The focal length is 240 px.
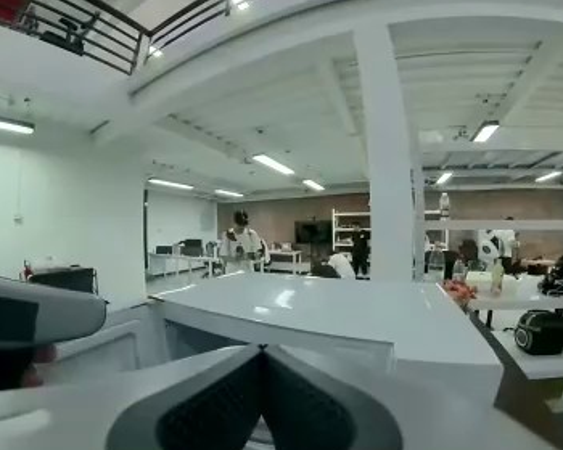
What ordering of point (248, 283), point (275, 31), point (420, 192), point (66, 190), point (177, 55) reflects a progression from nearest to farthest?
1. point (248, 283)
2. point (420, 192)
3. point (275, 31)
4. point (177, 55)
5. point (66, 190)

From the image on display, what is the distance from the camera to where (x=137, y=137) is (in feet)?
10.415

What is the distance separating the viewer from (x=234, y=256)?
8.606ft

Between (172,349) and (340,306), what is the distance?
10.50 inches

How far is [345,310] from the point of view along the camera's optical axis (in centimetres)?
28.7

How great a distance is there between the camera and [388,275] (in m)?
1.151

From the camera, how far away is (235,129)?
127.44 inches

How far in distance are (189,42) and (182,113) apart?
3.658ft

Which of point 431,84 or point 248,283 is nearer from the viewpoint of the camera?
point 248,283

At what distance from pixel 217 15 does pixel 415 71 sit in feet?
6.251

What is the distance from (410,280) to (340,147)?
3.276 meters

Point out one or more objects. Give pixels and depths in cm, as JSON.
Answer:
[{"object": "microwave", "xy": [309, 304], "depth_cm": 31.6}]

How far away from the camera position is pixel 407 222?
1.115 m

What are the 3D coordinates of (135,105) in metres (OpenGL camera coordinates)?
(-1.443, 1.221, -2.078)

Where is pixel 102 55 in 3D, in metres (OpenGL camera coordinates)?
(-1.968, 1.930, -2.012)

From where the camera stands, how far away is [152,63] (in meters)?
1.860

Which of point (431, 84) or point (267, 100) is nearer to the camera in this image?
point (431, 84)

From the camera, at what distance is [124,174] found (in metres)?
3.272
